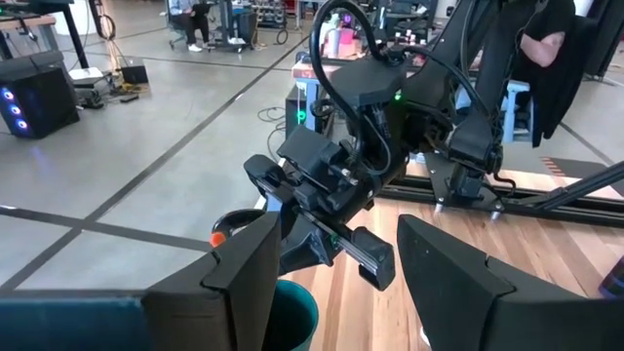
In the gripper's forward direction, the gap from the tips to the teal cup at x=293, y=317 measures 16.9 cm.
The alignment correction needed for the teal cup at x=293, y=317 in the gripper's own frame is 3.2 cm left and 20.0 cm down.
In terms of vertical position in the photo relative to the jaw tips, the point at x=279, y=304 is further down.
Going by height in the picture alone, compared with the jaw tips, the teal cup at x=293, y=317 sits lower.
